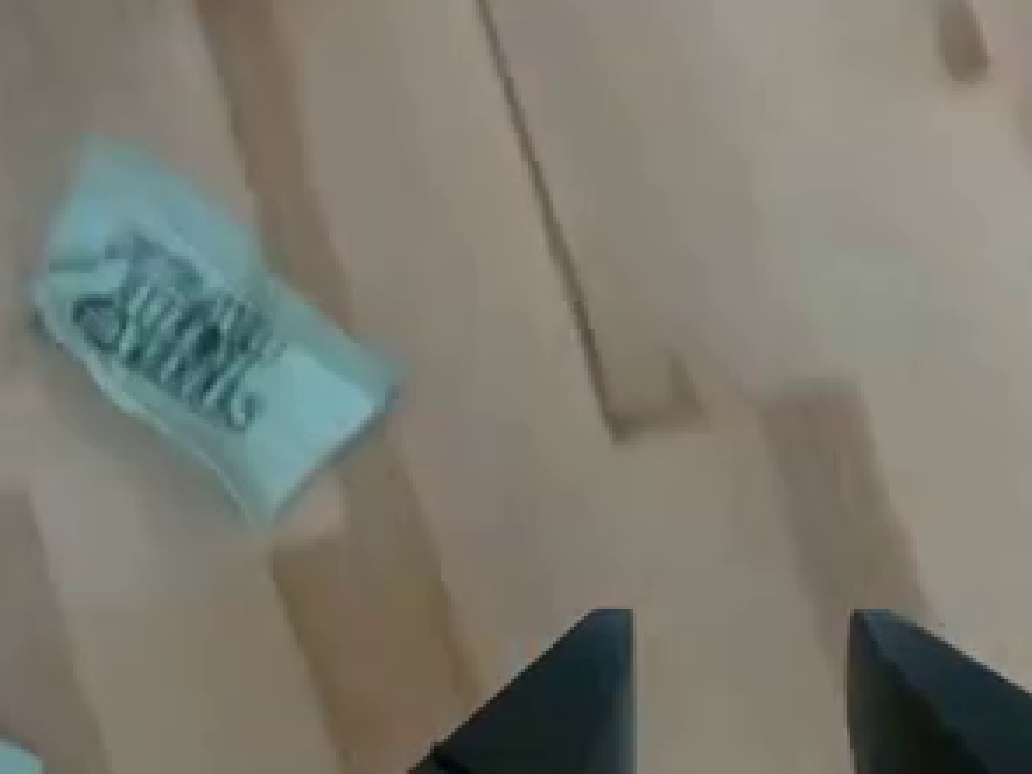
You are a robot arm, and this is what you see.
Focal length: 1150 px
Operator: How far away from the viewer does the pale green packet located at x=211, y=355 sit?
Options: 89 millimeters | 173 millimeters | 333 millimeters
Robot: 173 millimeters
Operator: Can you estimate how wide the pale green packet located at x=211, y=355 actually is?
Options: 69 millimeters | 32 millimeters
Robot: 32 millimeters
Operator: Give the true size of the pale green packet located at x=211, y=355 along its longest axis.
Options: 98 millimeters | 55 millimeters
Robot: 55 millimeters
